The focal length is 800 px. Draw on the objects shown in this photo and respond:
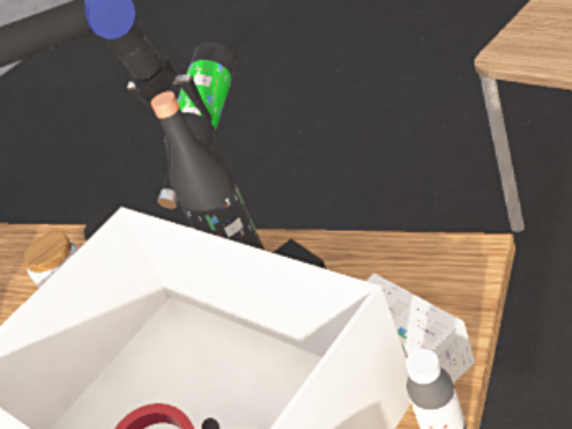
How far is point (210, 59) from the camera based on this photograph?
1.324 m

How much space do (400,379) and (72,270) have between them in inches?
16.53

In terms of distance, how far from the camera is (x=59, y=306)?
98.4 centimetres

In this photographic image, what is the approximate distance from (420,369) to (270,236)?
1.423 feet

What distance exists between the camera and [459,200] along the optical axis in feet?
6.680

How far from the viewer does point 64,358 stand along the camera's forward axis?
1.007 meters

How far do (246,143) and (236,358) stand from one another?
5.159 feet

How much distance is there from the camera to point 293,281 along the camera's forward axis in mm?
884

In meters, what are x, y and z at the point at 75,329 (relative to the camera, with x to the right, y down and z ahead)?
(-0.270, 0.148, 1.012)

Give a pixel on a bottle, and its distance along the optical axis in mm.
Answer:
(203, 179), 984 mm

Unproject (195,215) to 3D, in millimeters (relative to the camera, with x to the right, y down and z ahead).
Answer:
(-115, 1, 1017)

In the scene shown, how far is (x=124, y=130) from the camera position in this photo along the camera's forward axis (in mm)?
2844

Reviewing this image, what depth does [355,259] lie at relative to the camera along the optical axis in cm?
108.4

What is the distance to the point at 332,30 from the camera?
291.4 cm

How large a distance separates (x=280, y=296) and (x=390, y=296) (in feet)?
0.407
